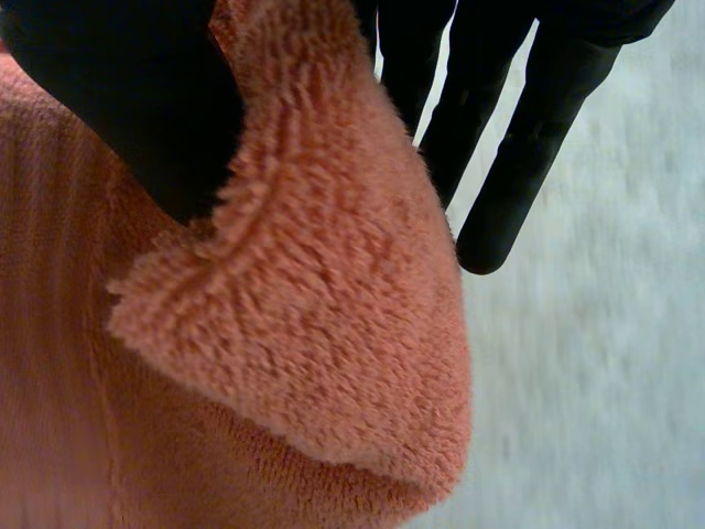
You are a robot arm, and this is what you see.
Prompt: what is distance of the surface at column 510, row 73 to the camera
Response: 62.0 centimeters

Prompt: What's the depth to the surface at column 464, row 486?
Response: 42.5 centimeters

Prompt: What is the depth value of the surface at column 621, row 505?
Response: 41.7 centimeters

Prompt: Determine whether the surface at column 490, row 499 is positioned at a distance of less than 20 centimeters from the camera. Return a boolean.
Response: false

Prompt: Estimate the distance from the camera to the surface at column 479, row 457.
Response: 43.4 centimeters

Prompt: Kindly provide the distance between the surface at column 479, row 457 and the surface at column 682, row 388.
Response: 23.2 centimeters

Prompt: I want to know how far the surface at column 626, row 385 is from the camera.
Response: 45.8 centimeters

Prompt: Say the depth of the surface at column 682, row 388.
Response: 45.6 centimeters

